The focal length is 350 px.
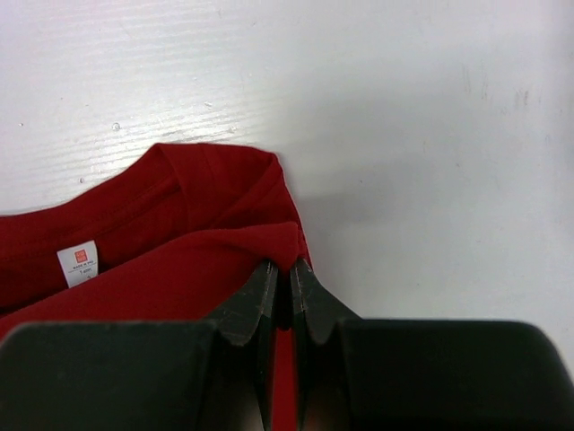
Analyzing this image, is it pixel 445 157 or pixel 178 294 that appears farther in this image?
pixel 445 157

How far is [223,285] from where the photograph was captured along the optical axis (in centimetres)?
14.6

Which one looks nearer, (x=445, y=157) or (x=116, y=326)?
(x=116, y=326)

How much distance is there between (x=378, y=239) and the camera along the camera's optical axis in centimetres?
21.8

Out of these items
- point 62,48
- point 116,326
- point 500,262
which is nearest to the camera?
point 116,326

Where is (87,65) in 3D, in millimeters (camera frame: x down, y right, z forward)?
(-82, -109, 194)

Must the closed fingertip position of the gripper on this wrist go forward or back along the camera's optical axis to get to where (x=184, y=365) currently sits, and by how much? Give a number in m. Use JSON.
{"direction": "back", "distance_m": 0.110}

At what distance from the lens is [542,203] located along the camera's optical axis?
0.714 feet

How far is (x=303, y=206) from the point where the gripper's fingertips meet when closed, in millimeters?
69

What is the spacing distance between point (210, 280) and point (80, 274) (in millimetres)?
100

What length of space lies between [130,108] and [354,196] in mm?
139

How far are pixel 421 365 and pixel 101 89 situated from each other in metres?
0.218

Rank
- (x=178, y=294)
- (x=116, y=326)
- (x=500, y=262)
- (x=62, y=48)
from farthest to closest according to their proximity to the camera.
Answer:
(x=500, y=262), (x=62, y=48), (x=178, y=294), (x=116, y=326)

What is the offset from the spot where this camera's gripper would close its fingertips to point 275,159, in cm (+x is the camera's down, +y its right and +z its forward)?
(-5.2, -0.5, 5.2)

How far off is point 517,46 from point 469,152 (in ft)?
0.211

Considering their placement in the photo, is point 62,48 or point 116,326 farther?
point 62,48

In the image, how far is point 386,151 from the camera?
209 millimetres

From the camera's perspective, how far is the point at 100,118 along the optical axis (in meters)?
0.200

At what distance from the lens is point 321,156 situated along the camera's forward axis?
0.681 feet

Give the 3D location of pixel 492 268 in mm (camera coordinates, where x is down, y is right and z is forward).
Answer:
(35, 134, 224)

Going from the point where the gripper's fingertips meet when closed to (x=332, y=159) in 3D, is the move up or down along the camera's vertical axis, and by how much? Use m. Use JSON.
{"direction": "up", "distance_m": 0.053}

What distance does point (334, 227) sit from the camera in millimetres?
215

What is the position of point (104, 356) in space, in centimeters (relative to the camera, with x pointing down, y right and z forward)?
(1.3, -1.6, 3.2)

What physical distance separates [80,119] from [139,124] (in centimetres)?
3.4

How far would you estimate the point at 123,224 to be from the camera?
7.78 inches

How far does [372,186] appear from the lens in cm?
21.2
